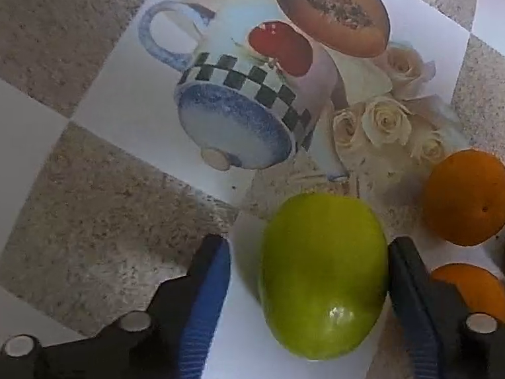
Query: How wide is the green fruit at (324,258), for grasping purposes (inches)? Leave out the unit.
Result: 1.4
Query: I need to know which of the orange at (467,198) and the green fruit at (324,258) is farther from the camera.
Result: orange
